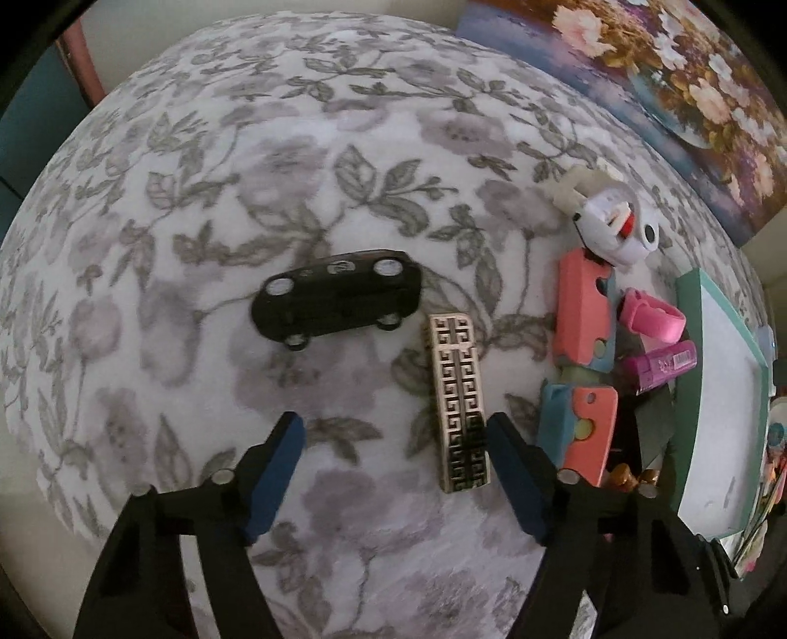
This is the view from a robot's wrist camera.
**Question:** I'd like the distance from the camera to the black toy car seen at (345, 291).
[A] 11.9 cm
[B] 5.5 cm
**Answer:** [A]

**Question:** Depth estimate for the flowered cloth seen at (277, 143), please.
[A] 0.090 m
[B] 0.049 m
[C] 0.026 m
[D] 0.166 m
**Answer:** [D]

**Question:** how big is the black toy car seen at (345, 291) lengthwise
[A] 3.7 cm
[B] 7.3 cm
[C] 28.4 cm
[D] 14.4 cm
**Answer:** [B]

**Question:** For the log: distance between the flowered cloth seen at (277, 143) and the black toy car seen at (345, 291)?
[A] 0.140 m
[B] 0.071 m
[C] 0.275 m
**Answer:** [A]

